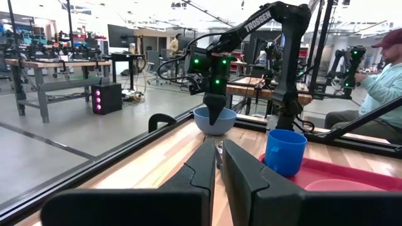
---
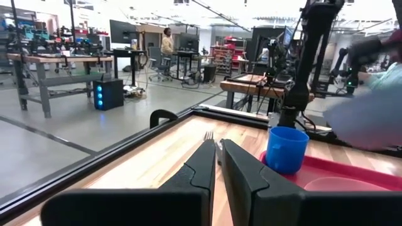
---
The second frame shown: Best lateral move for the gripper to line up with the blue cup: right.
